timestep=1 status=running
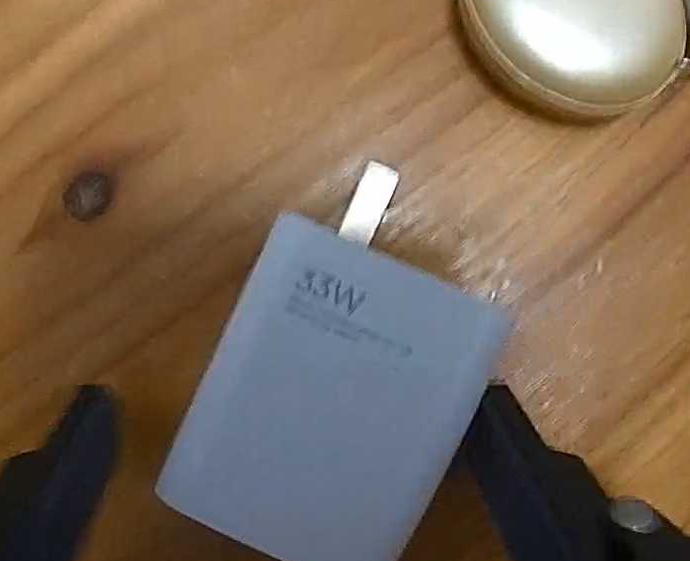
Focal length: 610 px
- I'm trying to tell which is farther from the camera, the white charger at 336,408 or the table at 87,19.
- The table.
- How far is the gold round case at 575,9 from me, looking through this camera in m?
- Roughly 0.112 m.
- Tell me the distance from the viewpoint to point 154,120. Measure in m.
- Roughly 0.126 m.
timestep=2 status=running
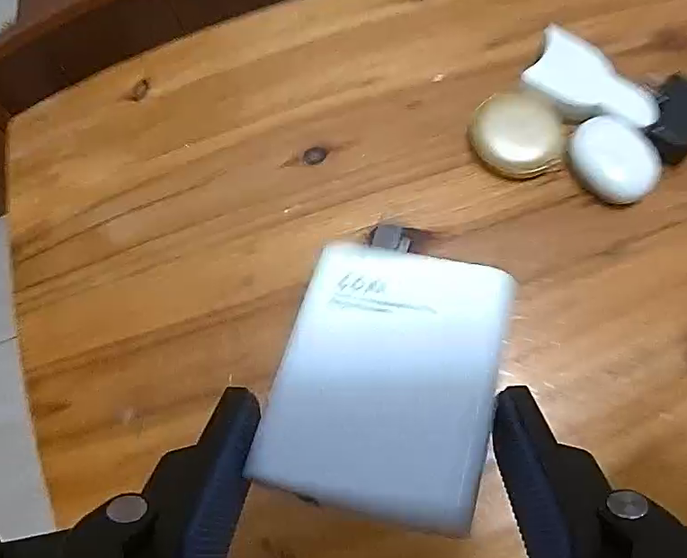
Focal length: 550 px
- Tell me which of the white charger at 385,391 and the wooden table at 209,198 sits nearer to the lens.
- The white charger.
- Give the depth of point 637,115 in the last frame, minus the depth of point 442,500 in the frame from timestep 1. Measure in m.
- 0.158 m.
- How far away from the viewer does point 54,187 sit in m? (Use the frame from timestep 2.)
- Roughly 0.329 m.
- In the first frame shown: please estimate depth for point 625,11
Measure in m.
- Roughly 0.113 m.
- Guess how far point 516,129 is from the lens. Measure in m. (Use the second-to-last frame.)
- Roughly 0.127 m.
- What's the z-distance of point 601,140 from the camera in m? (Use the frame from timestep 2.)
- Roughly 0.277 m.
